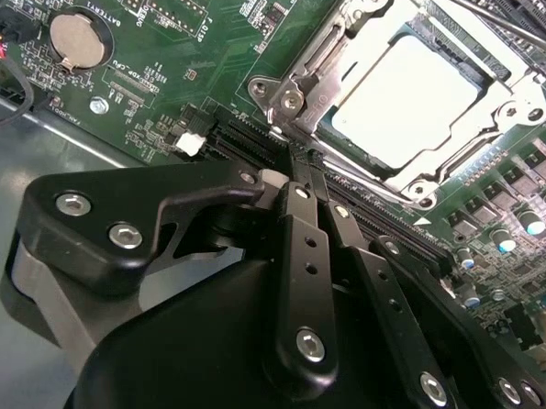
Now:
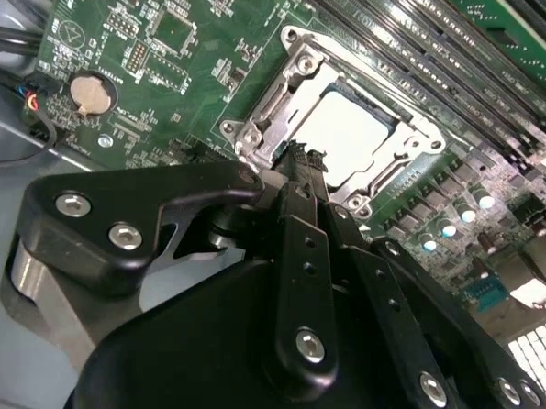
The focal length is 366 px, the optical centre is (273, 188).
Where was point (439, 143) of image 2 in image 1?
[540, 112]
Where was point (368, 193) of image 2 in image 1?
[436, 178]
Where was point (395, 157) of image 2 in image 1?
[480, 130]
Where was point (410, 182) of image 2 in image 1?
[491, 165]
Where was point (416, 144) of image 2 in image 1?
[511, 112]
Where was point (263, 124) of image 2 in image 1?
[308, 82]
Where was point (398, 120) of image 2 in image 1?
[492, 79]
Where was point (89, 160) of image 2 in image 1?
[79, 131]
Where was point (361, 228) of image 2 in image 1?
[417, 223]
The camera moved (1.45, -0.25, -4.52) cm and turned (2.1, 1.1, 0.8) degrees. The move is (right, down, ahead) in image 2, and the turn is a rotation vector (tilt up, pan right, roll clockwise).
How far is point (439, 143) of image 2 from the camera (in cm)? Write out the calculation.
Same point in image 1: (540, 112)
Lens distortion: small
Without the rotation = (540, 112) rotated by (-2.1, -1.1, -0.8) degrees = (527, 123)
Shift in x = 527 - 439 = 88 px
Pixels from centre = 527 - 273 = 254 px
Depth = (focal length · move right - pixels from centre · move ahead) / shift = (366 · 1.45 - 254 · (-4.52)) / 88 = (530.7 - (-1148.08)) / 88 = 1678.78 / 88 = 19.1 cm
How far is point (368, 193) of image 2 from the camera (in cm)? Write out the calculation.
Same point in image 1: (436, 178)
Lens distortion: small
Without the rotation = (436, 178) rotated by (-2.1, -1.1, -0.8) degrees = (428, 189)
Shift in x = 428 - 368 = 60 px
Pixels from centre = 428 - 273 = 155 px
Depth = (focal length · move right - pixels from centre · move ahead) / shift = (366 · 1.45 - 155 · (-4.52)) / 60 = (530.7 - (-700.6)) / 60 = 1231.3 / 60 = 20.5 cm
